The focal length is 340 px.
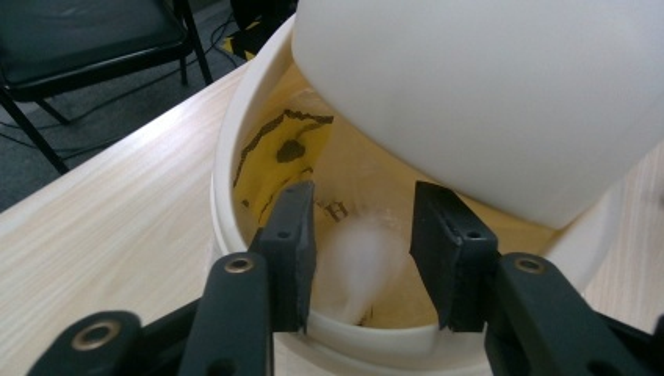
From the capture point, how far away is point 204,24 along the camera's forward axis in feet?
4.803

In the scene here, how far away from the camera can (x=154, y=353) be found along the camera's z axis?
61 mm

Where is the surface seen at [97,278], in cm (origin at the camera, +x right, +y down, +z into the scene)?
(-16.0, 6.1, 23.0)

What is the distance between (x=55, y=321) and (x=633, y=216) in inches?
17.56

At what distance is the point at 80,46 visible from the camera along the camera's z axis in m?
0.725

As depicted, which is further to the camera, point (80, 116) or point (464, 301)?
point (80, 116)

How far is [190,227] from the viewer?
25.6 centimetres

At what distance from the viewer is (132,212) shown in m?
0.260

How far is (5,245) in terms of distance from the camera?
0.238 m

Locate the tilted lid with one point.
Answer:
(486, 102)

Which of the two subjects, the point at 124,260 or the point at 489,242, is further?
the point at 124,260

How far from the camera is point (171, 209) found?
264 mm

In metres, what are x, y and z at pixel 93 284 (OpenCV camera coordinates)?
(-0.161, 0.065, 0.227)

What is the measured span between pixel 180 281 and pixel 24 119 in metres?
0.813

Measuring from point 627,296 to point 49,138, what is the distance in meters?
1.413

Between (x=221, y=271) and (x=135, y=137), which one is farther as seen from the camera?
(x=135, y=137)

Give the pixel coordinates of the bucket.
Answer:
(235, 157)

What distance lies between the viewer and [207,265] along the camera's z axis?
24.1cm

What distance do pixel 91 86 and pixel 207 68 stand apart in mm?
587
